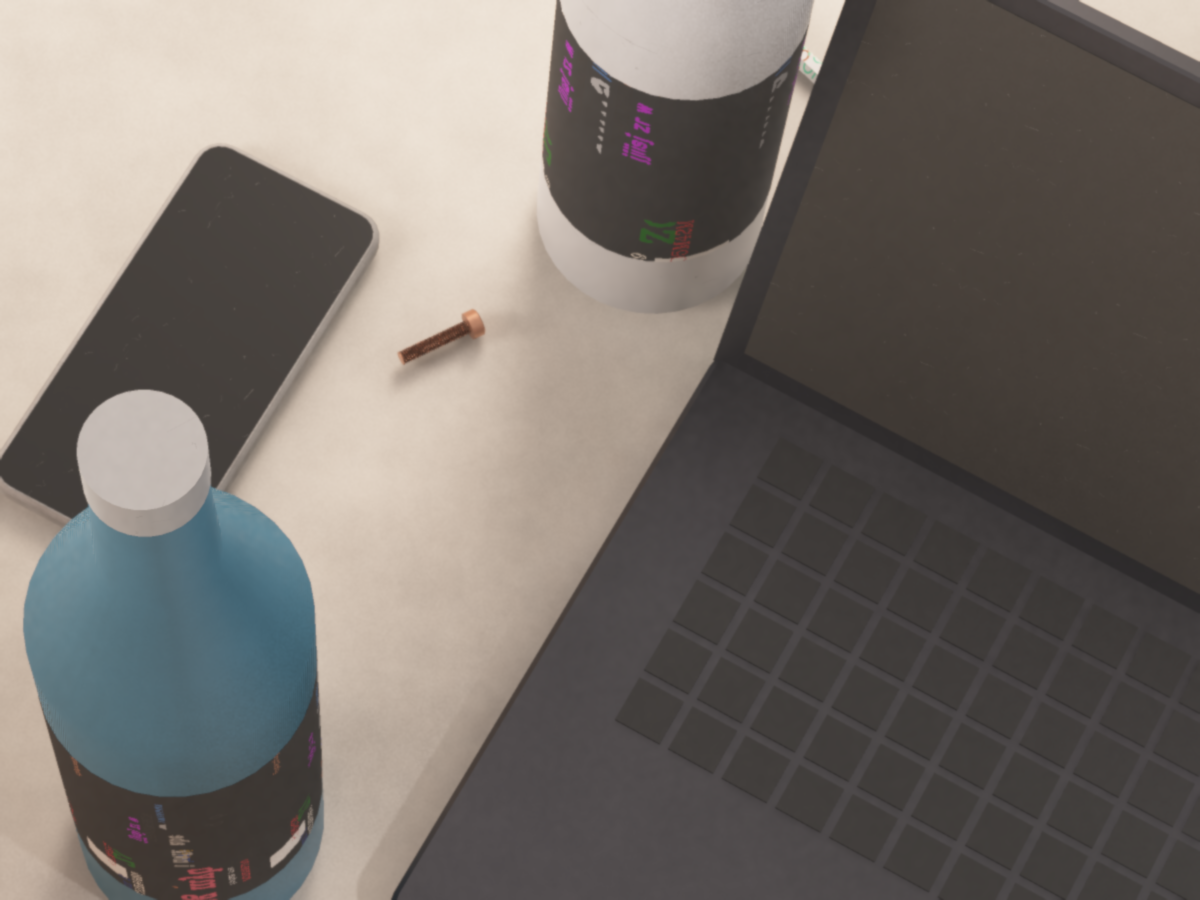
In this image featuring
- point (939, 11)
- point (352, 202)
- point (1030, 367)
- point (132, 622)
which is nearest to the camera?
point (132, 622)

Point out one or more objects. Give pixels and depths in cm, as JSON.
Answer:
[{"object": "phone", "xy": [200, 321], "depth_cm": 113.3}, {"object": "bolt", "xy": [445, 337], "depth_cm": 113.8}]

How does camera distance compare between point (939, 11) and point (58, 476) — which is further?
point (58, 476)

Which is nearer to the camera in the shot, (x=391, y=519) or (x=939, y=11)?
(x=939, y=11)

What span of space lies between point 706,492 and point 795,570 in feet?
0.127

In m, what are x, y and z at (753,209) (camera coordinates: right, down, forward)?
(0.049, -0.077, 1.113)

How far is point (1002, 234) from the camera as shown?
1.039m

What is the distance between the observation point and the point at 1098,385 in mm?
1063

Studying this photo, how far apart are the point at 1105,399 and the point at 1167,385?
0.023 m

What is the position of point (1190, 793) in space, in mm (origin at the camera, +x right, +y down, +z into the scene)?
(185, 108, 1088)

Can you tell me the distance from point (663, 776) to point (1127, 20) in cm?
32.6

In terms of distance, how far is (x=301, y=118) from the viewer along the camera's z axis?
1.173 metres

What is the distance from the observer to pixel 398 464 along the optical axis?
3.697 feet

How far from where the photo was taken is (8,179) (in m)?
1.157

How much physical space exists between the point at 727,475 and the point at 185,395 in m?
0.177

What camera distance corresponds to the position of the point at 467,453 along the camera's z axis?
1130 mm

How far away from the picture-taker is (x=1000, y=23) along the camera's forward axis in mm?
985

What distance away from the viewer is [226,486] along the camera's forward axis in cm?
111.4
